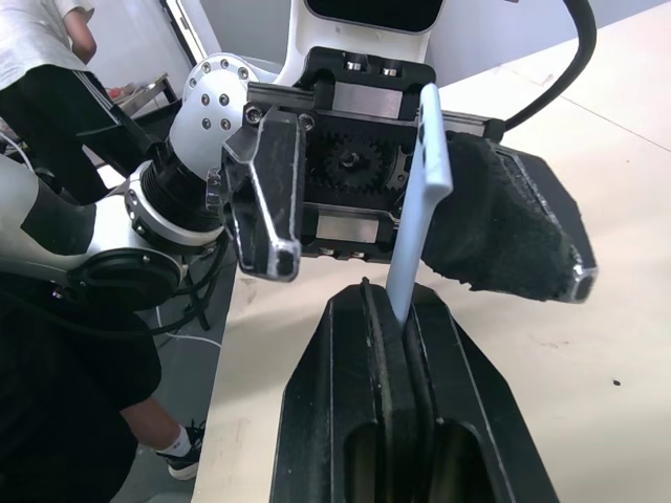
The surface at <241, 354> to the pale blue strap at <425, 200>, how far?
Approximately 27.2 cm

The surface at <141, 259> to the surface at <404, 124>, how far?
Approximately 19.7 cm

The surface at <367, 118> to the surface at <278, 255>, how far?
Approximately 7.6 cm

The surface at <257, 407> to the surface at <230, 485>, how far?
Approximately 4.9 cm

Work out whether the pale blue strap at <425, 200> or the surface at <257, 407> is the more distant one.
The surface at <257, 407>

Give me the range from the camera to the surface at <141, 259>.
Approximately 25.6 cm

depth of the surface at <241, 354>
Approximately 30.9 cm

